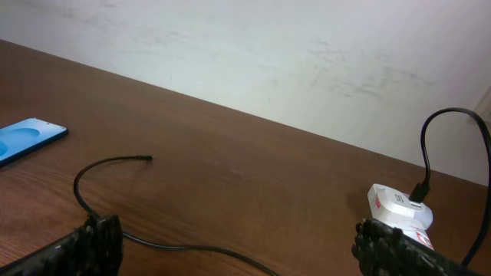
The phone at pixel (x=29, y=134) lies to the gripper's left.
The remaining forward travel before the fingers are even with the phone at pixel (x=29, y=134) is 0.27 metres.
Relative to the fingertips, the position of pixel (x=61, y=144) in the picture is higher.
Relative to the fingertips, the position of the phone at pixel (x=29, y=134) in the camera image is higher.
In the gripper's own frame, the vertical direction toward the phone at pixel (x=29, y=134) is down.
